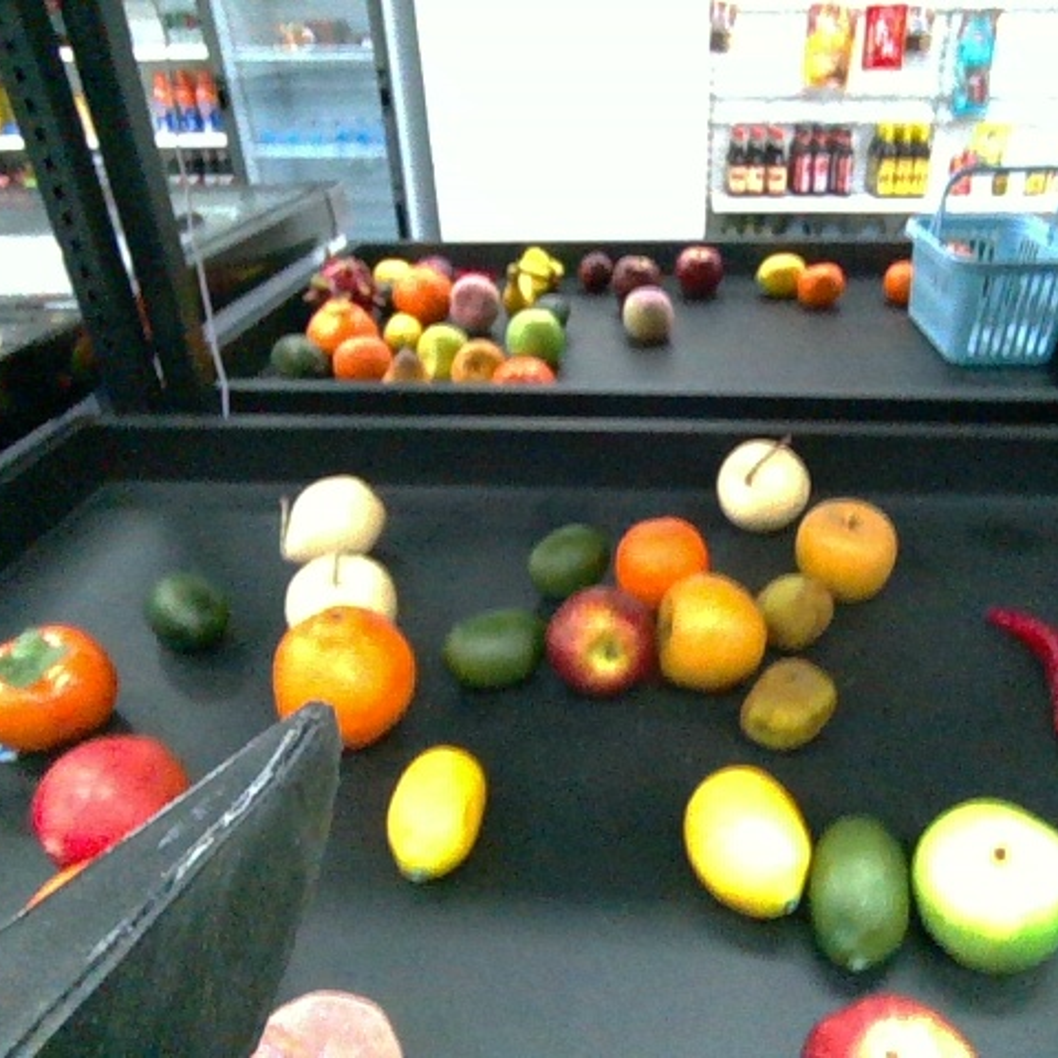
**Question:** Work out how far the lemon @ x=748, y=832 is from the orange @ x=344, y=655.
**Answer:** Close to 303 mm.

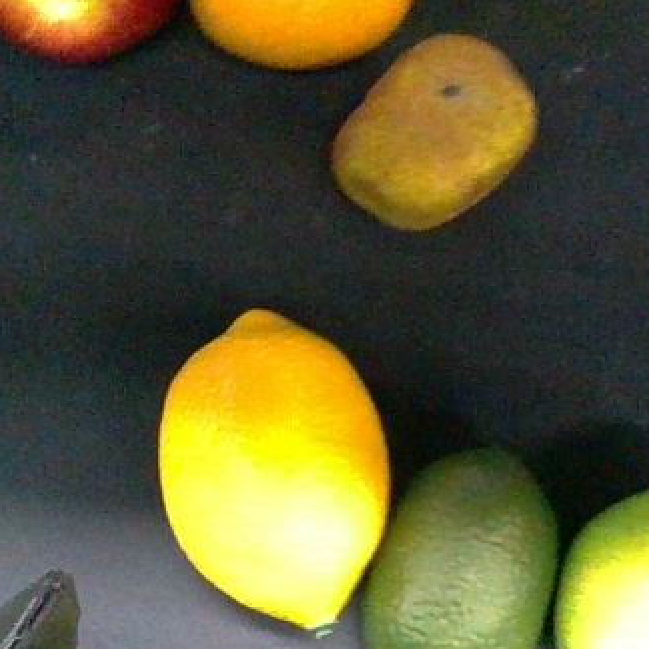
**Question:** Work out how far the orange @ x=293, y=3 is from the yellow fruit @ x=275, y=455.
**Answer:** Close to 153 mm.

